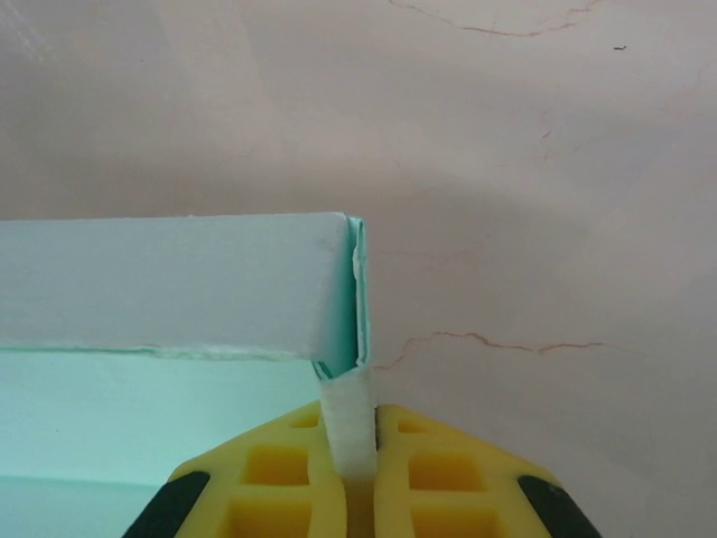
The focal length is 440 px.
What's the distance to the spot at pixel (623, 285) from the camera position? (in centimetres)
17.4 centimetres.
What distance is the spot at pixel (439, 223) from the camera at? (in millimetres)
190 millimetres.
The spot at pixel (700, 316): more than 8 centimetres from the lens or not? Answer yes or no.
Yes.
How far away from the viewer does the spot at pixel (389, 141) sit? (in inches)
8.2 inches.
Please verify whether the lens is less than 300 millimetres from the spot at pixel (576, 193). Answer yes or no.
Yes.
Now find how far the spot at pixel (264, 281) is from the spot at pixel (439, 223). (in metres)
0.133 metres.
